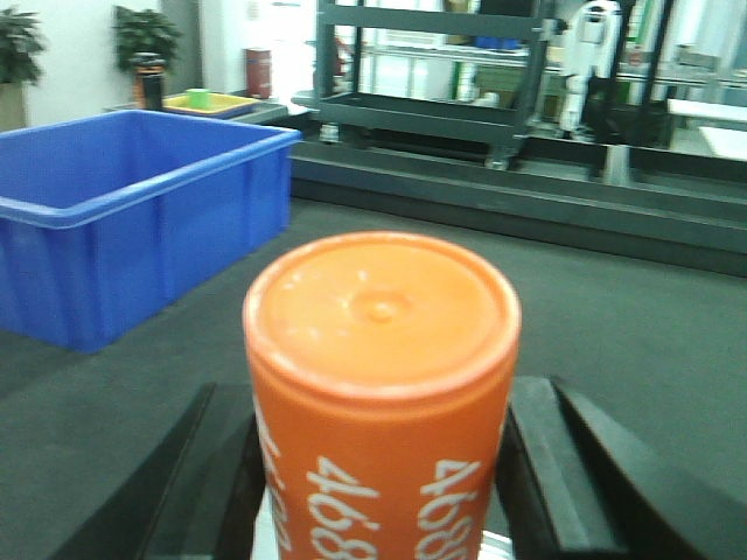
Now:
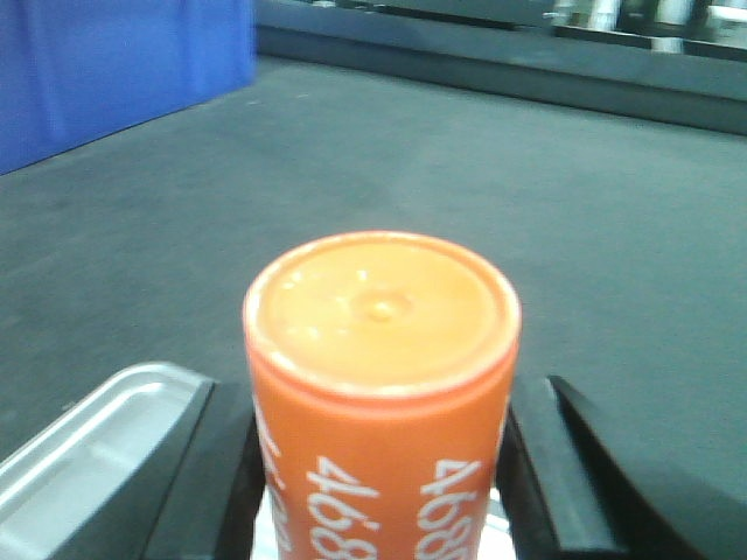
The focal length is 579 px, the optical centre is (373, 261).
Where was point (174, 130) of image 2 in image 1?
[238, 278]
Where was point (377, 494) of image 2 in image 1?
moved
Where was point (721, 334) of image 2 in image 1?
hidden
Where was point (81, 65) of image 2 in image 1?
[183, 247]
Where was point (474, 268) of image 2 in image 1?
on the gripper
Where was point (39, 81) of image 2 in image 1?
[160, 263]
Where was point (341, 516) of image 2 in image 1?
moved
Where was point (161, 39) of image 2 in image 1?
[230, 217]
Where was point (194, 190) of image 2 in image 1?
hidden
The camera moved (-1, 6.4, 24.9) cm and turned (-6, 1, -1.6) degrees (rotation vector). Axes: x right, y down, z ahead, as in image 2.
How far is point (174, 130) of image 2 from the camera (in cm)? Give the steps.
In image 1: (238, 278)
Lens distortion: small
With the camera's turn undone = (238, 278) rotated by (6, -1, 1.6) degrees = (227, 213)
Shift in y = 213 - 130 = 83 px
Pixels from centre = 213 - 261 = -48 px
Depth = (focal length · move down - pixels from centre · move ahead) / shift = (579 · 6.4 - (-48) · 24.9) / 83 = (3705.6 - (-1195.2)) / 83 = 4900.8 / 83 = 59.0 cm
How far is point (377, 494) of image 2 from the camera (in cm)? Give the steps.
In image 1: it moved, so can't triangulate
Depth ≈ 7.4 cm
